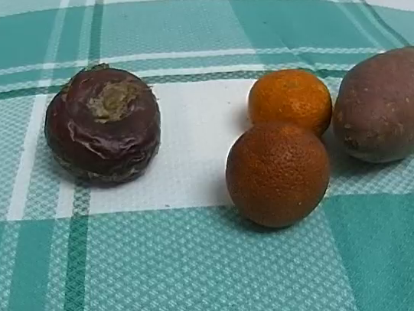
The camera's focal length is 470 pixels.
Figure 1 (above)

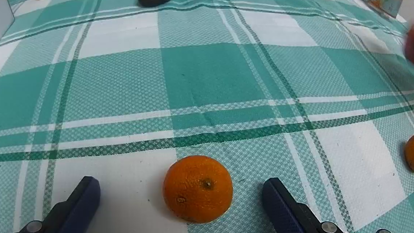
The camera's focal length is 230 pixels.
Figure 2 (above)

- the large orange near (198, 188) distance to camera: 9.4 cm
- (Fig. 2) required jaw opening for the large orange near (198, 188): 3.3 cm
